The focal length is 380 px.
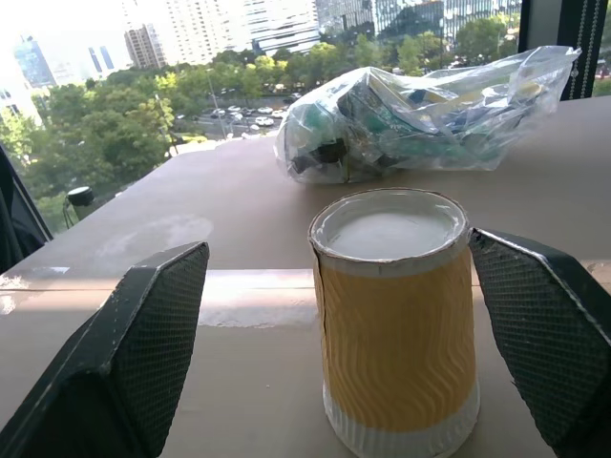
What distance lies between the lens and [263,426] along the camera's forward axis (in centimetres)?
15.8

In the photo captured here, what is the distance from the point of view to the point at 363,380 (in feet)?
0.407

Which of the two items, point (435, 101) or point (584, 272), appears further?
point (435, 101)

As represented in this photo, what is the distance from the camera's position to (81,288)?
0.999 feet

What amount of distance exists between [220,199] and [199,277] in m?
0.342

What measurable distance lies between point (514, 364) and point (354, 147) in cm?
27.8

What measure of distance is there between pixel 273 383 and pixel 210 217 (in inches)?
9.48

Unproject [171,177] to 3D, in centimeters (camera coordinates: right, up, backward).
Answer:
(-19.7, 7.8, -54.4)

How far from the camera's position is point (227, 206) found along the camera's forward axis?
0.402 metres

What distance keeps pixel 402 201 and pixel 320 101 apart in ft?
0.784

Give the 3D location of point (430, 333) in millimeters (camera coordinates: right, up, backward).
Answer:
(38, -31, -113)

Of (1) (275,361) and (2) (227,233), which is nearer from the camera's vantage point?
(1) (275,361)

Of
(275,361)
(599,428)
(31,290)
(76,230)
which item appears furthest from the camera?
(76,230)

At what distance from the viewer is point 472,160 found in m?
0.354

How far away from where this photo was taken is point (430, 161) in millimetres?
355

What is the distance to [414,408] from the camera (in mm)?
122

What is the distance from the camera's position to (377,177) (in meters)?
0.375

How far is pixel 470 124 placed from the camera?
1.072 ft

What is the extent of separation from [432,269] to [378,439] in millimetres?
69

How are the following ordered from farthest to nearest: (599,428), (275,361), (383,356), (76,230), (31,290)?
(76,230)
(31,290)
(275,361)
(383,356)
(599,428)

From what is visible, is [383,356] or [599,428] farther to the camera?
[383,356]

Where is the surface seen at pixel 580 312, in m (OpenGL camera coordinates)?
(0.047, -0.014, -0.062)

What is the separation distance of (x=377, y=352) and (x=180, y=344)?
64 millimetres
